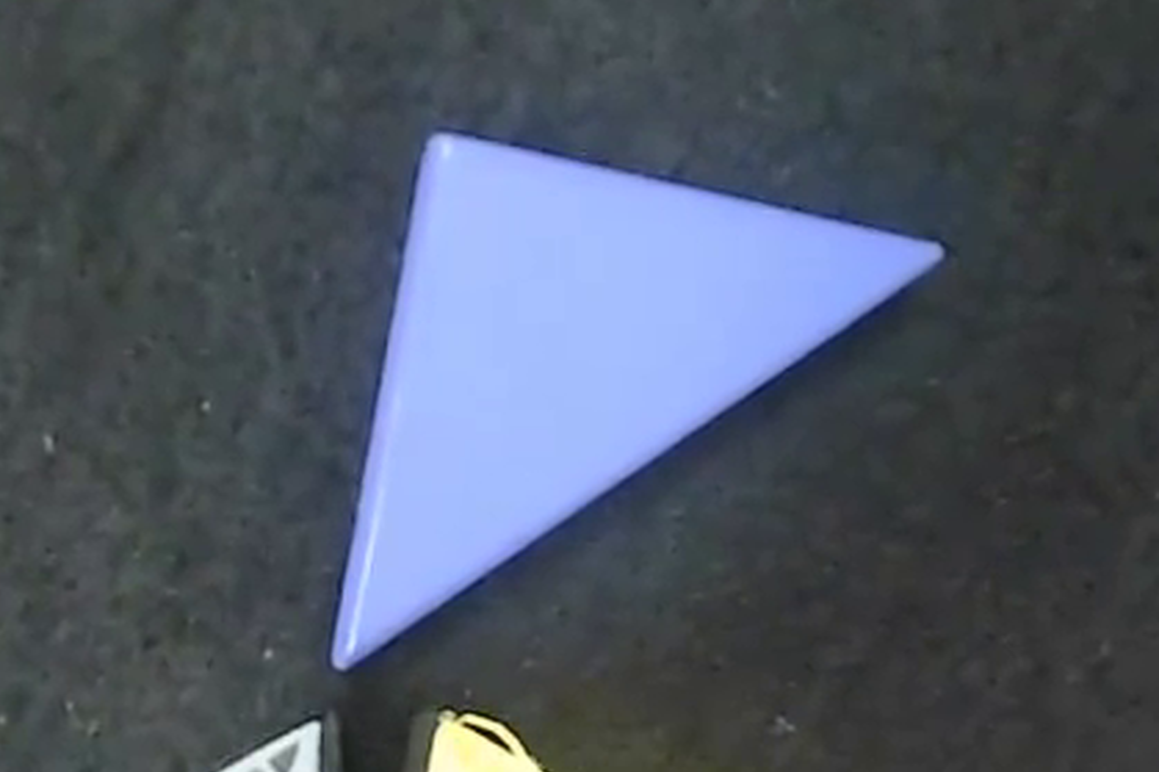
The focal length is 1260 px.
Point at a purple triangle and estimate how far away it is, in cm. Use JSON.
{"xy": [587, 311], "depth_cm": 11.6}
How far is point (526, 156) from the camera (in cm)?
11.5
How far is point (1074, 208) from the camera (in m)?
0.12
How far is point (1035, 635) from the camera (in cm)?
12.9
